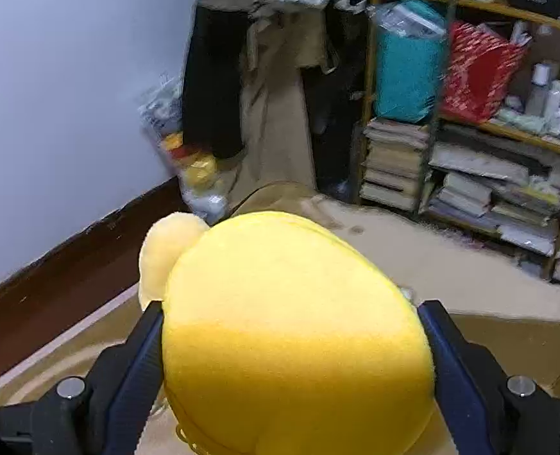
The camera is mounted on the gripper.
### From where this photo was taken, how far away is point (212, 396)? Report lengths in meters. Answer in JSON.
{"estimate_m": 0.096}

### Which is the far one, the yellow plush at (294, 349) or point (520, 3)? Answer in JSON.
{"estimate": "point (520, 3)"}

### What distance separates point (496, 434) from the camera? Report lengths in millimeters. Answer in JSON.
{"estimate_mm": 61}

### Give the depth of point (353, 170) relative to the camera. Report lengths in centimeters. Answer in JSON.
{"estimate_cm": 123.9}

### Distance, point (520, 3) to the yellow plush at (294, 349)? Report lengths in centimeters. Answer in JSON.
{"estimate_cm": 105.3}

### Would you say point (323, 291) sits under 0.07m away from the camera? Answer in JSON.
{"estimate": false}

